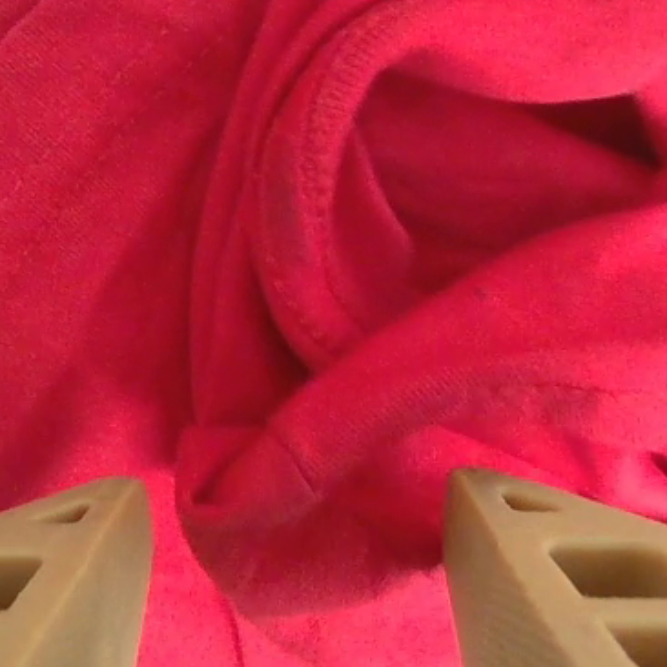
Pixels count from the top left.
**Question:** What distance is the t-shirt near [348, 177] from the camera at?
**Answer:** 4.0 in

**Question:** Alignment to the t-shirt near [348, 177], two components please: lateral and vertical.
**Answer:** Right by 0.3 in, up by 1.4 in

